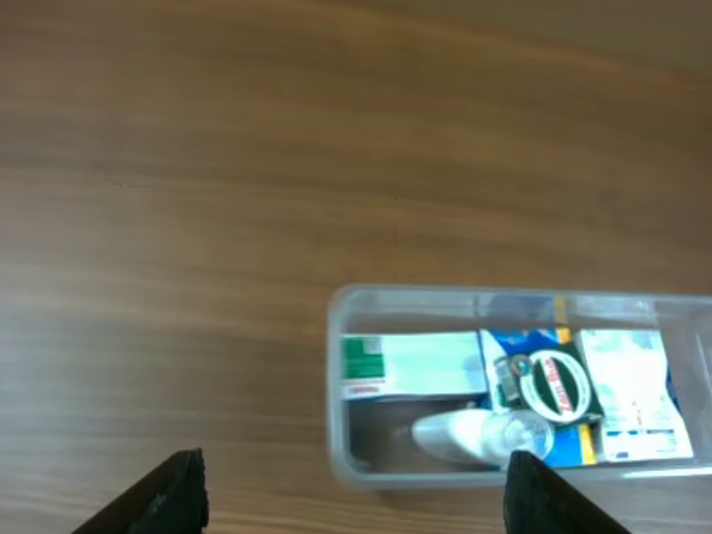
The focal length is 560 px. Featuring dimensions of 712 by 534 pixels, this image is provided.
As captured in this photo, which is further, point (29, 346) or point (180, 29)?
point (180, 29)

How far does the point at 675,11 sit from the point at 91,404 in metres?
0.685

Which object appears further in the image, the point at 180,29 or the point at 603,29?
the point at 603,29

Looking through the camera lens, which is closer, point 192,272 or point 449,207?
point 192,272

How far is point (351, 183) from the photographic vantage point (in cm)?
53.5

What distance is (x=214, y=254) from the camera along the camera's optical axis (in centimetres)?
48.3

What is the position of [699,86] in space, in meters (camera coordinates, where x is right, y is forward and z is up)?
(0.414, 0.668, 0.218)

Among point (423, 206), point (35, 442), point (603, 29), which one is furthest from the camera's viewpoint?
point (603, 29)

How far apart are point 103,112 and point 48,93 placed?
0.053m

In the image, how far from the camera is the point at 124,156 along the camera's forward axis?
507mm

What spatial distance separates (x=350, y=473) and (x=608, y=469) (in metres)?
0.212

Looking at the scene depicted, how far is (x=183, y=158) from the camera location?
0.516 meters

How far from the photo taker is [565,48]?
2.131 ft

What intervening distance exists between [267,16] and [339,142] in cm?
17.2

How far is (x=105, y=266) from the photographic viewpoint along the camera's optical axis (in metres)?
0.462

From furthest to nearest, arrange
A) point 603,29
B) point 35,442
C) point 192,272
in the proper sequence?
point 603,29 → point 192,272 → point 35,442

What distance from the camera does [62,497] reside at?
0.390m

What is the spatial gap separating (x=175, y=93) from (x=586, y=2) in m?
0.438

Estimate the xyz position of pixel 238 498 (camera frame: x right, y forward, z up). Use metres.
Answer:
(-0.087, 0.408, -0.173)

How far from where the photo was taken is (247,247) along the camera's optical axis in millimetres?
491

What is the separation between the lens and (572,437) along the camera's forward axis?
16.87 inches

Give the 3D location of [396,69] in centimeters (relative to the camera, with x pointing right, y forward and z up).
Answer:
(4.3, 60.0, 21.1)

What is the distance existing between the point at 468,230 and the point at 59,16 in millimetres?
457
